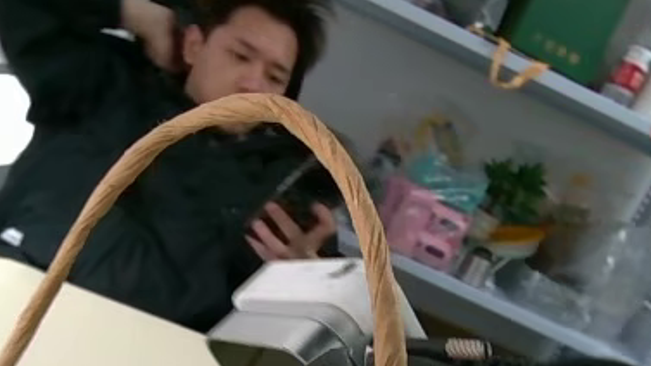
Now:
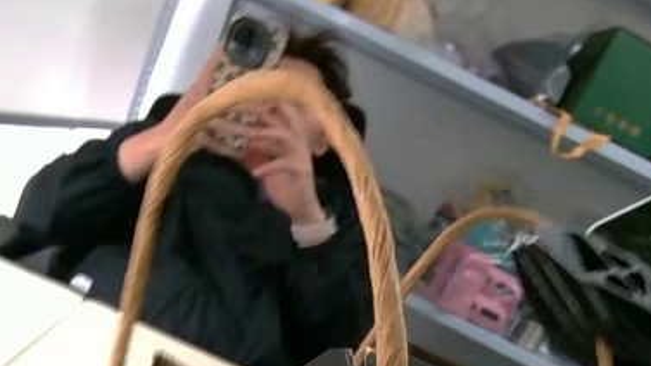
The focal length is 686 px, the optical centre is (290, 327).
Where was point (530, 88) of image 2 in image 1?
[468, 16]
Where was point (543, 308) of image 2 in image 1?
moved
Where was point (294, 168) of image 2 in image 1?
hidden
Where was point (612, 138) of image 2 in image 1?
[550, 67]
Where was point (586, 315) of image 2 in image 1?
moved
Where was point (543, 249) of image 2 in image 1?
moved
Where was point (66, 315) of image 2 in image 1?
out of view
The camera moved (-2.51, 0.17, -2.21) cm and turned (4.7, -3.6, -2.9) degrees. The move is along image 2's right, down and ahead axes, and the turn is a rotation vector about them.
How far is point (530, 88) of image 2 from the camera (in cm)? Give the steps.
Same point in image 1: (468, 16)
Lens distortion: small
Without the rotation = (468, 16) rotated by (-4.7, 3.6, 2.9) degrees = (522, 87)
Disparity in x = 522 - 530 = -8 px, too small to triangulate
Estimated depth ≈ 138.4 cm
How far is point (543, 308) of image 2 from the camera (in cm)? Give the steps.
Same point in image 1: it moved, so can't triangulate
Estimated depth ≈ 19.8 cm
